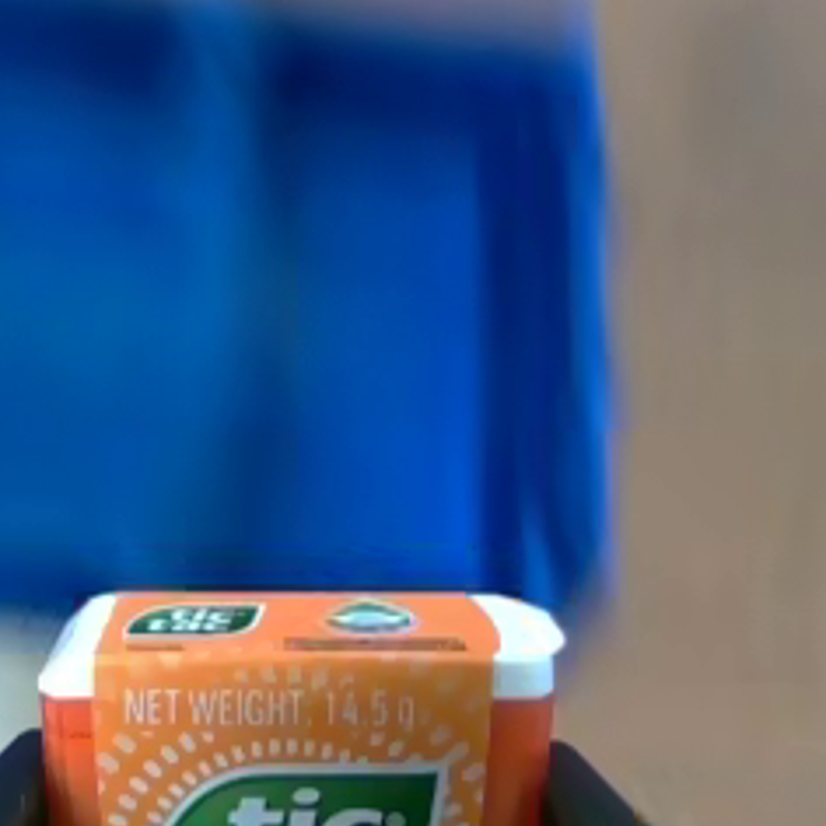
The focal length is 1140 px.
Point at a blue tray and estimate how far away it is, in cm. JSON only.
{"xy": [162, 243], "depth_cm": 35.0}
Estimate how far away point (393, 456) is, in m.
0.35
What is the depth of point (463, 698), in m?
0.07
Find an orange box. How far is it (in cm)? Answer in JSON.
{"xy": [302, 736], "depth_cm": 7.4}
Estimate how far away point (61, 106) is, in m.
0.34
